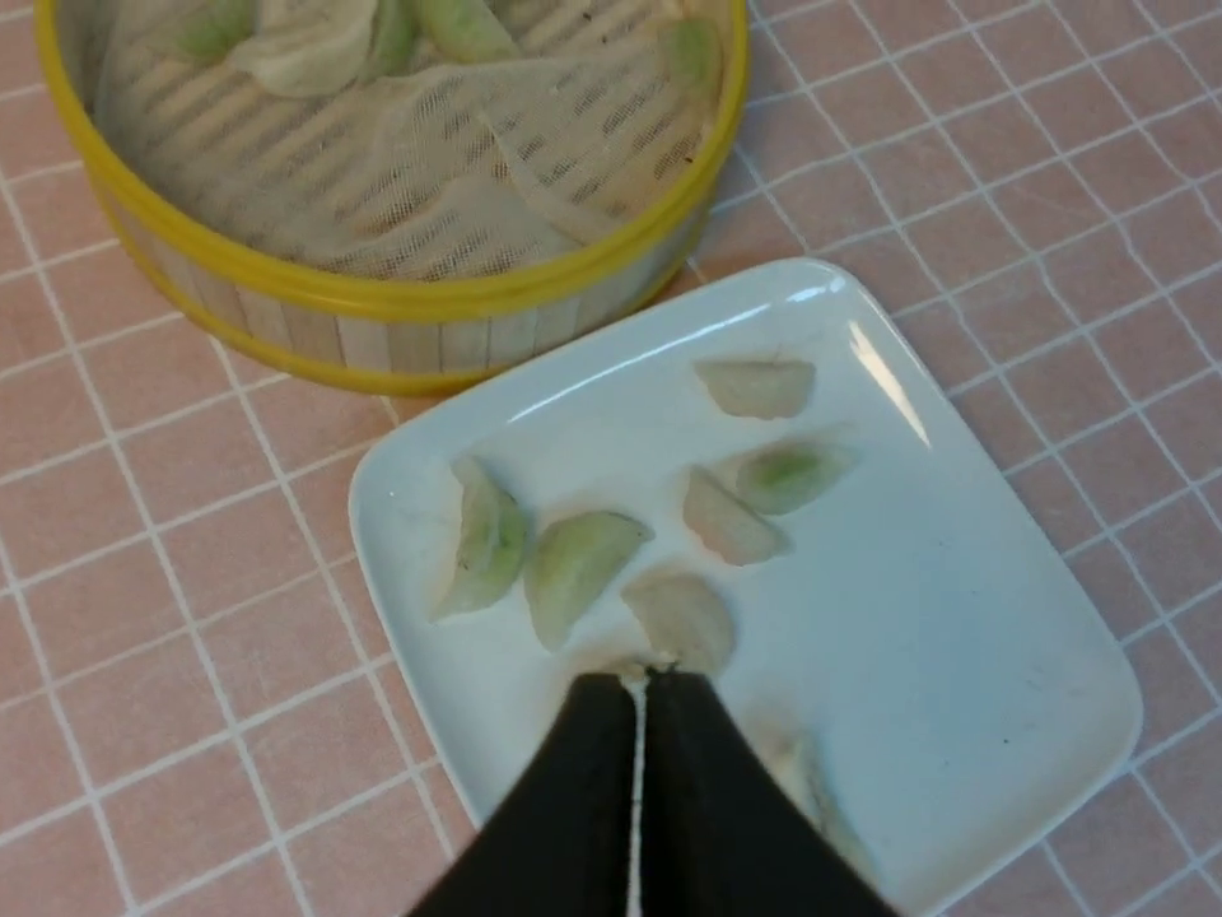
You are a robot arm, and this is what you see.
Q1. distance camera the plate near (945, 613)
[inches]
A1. about 17.3 in

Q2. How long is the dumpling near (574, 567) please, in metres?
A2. about 0.047 m

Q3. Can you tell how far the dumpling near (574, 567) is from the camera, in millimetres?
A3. about 409 mm

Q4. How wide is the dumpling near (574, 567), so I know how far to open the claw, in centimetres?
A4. about 3.0 cm

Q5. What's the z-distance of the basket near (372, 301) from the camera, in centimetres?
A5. about 38.3 cm

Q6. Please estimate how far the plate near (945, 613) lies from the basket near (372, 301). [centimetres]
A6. about 24.1 cm

